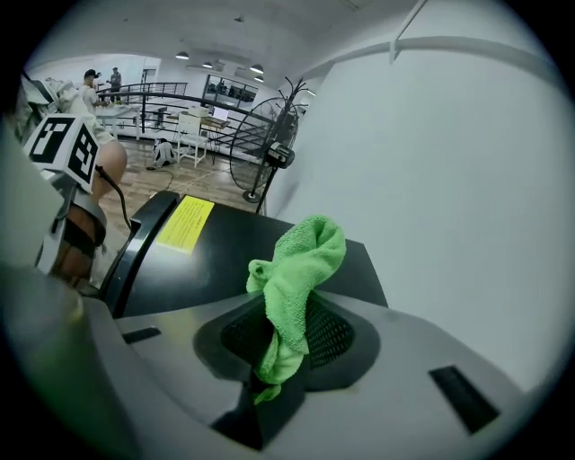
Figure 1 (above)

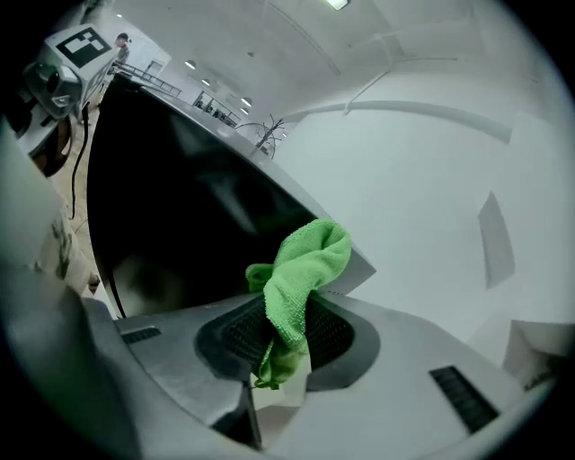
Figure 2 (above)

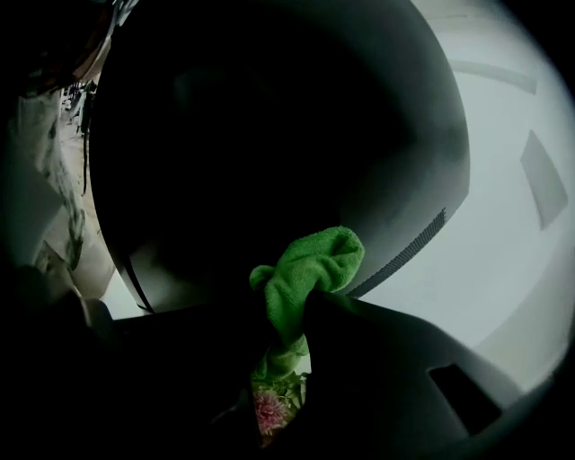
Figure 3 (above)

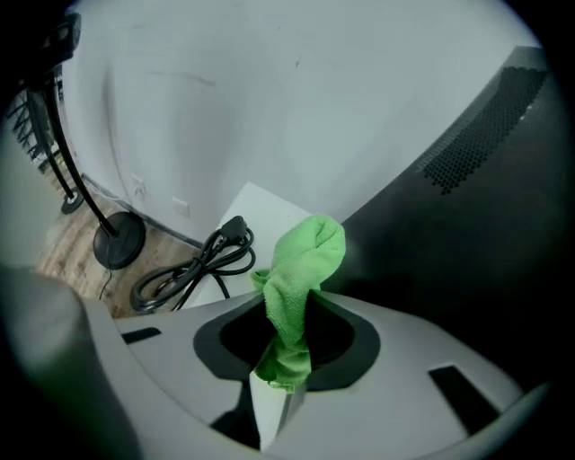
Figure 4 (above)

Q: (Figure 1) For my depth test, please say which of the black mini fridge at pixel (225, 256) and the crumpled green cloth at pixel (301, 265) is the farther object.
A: black mini fridge
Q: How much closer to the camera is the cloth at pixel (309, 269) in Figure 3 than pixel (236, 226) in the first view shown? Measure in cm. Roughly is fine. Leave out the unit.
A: 7
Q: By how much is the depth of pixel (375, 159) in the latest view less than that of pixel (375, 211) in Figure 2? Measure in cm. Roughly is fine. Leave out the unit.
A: 22
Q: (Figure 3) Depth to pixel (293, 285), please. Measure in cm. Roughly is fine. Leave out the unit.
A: 9
